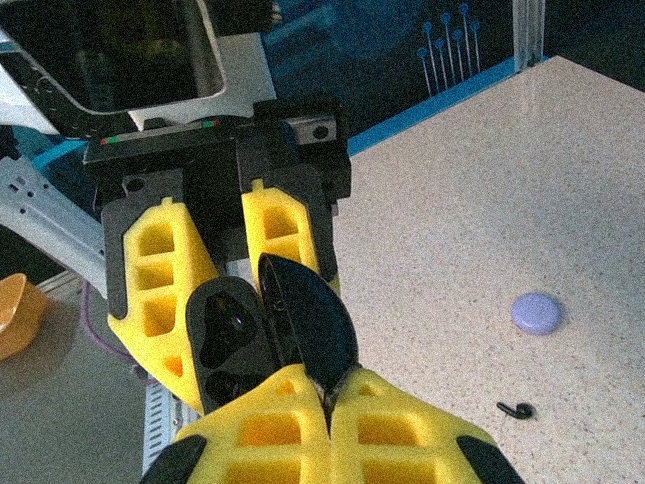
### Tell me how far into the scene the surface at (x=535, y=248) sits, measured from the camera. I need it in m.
About 0.500 m

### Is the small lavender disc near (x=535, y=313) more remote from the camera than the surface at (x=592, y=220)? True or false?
False

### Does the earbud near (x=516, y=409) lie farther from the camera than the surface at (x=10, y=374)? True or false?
False

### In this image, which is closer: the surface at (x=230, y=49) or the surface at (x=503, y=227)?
The surface at (x=230, y=49)

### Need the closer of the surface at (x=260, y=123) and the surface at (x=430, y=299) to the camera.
The surface at (x=260, y=123)

